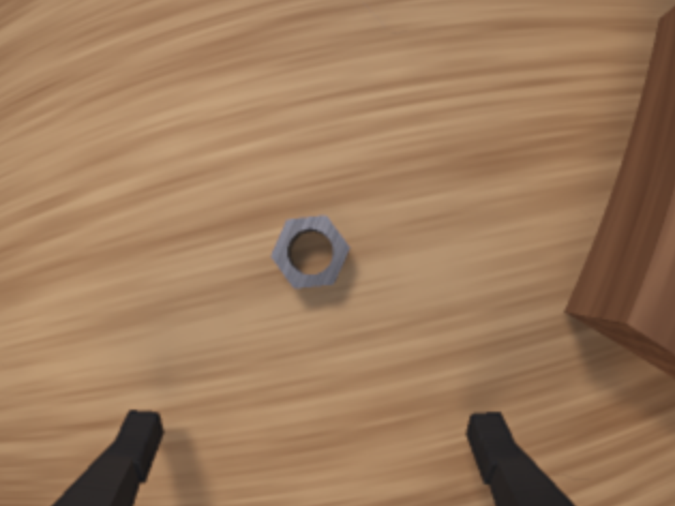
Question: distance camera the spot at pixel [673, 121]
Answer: about 9.3 centimeters

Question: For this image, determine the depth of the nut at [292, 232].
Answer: about 10.7 centimeters

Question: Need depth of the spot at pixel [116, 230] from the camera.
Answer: about 11.7 centimeters

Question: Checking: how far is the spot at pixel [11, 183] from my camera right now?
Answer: about 11.8 centimeters

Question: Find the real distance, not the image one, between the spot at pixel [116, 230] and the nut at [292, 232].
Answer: about 5.0 centimeters

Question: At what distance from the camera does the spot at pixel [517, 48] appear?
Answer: about 11.7 centimeters

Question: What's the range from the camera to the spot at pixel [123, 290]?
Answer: about 11.6 centimeters

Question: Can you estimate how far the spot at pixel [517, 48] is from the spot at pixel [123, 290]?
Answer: about 12.8 centimeters

